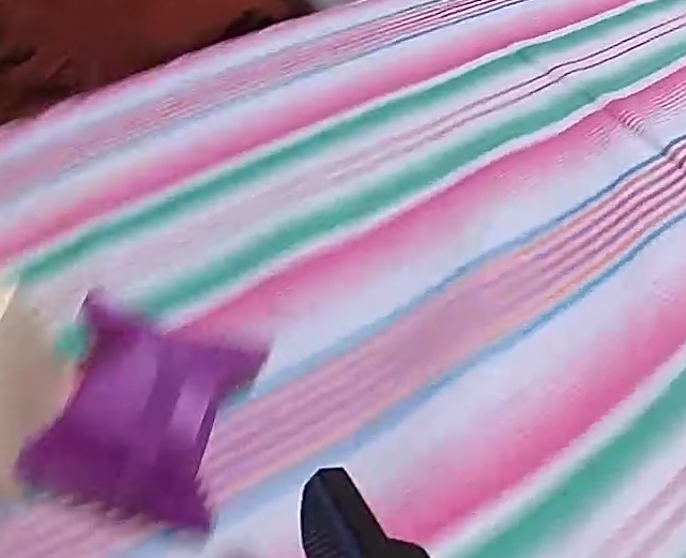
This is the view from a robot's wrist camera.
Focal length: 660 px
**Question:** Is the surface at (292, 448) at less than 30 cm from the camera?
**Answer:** Yep

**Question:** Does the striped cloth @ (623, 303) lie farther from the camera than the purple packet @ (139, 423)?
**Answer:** Yep

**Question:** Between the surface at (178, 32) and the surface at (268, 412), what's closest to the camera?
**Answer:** The surface at (268, 412), it seems.

